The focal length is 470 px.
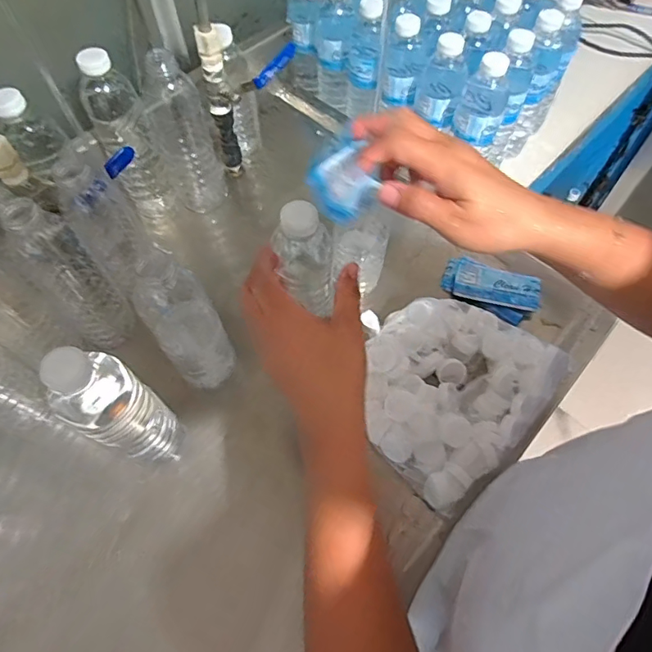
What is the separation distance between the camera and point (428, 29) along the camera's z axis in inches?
25.17

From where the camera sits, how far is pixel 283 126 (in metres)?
0.766

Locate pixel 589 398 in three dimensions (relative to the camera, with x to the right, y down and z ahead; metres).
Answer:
(0.755, 0.207, 1.340)

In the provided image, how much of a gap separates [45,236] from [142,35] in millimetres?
350

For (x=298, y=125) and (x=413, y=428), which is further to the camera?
(x=298, y=125)

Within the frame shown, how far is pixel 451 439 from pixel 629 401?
3.611 ft

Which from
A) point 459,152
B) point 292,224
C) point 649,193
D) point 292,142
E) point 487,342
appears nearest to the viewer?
point 459,152

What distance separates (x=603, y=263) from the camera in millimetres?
323

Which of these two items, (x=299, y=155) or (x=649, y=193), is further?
(x=649, y=193)

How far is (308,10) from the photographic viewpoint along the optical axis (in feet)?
2.235

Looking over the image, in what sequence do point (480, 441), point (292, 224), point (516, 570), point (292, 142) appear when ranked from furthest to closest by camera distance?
point (292, 142)
point (480, 441)
point (292, 224)
point (516, 570)

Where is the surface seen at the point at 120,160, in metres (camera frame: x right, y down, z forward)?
(-0.212, -0.172, 0.488)

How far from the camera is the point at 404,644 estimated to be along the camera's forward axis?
0.303m

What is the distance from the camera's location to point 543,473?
33.3 centimetres

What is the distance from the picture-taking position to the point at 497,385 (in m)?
0.498

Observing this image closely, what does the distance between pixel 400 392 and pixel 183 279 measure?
0.239 m

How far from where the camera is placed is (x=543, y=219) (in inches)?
12.33

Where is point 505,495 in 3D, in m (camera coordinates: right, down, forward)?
(0.136, 0.129, 0.356)

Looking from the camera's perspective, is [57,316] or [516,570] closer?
[516,570]

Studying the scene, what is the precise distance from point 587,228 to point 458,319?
0.236 metres

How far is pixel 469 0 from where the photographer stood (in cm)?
63.1

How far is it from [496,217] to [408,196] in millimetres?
59

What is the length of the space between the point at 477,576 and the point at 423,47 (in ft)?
2.112
